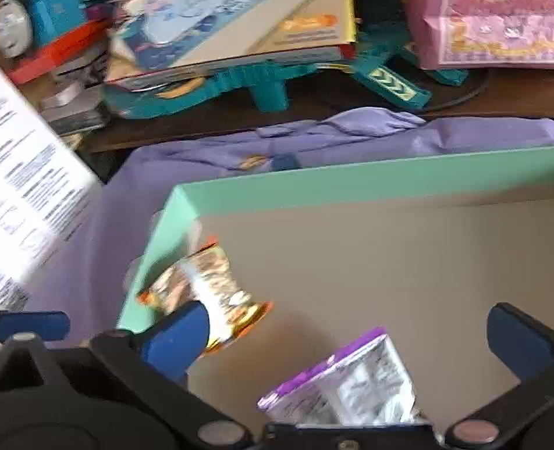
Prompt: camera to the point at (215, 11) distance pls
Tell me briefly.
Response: Depth: 462 mm.

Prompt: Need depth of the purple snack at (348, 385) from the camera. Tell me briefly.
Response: Roughly 248 mm.

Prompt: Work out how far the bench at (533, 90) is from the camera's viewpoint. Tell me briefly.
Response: Approximately 411 mm.

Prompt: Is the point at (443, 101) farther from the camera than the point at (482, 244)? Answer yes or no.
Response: Yes

